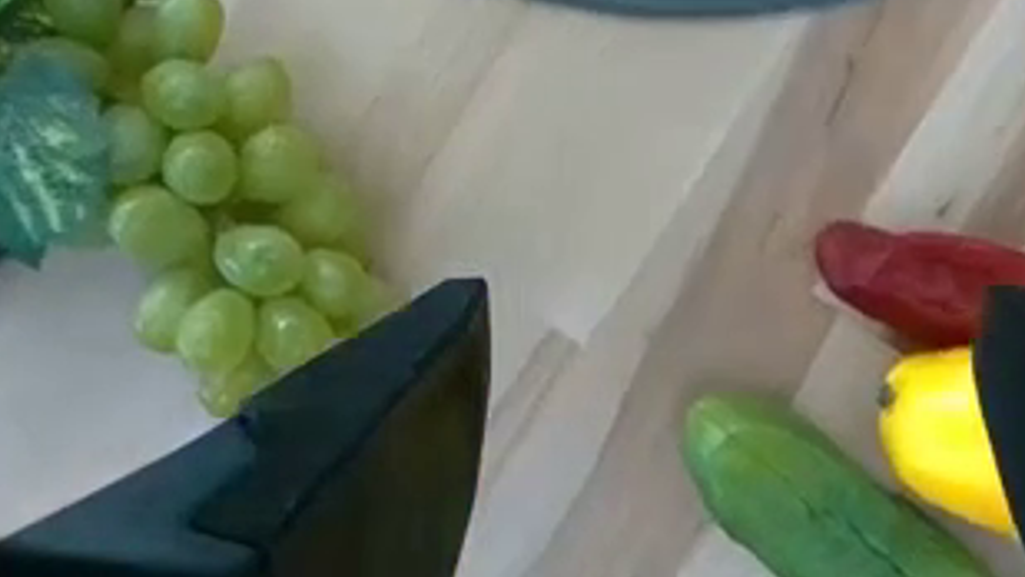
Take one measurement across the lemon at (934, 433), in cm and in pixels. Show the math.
Real span ≈ 4.0 cm
Opposite edges: (915, 356), (955, 517)
Span in pixels = √((955 − 915)² + (517 − 356)²) = 166 px
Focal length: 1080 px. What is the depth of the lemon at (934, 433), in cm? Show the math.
Depth = focal length × real span ÷ span in pixels = 1080 × 4.0 ÷ 166 = 26.0 cm
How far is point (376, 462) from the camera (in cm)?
7.2
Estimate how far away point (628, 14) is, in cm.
30.6
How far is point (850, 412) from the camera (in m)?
0.303
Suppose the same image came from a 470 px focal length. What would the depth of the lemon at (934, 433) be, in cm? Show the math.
Depth = focal length × real span ÷ span in pixels = 470 × 4.0 ÷ 166 = 11.3 cm
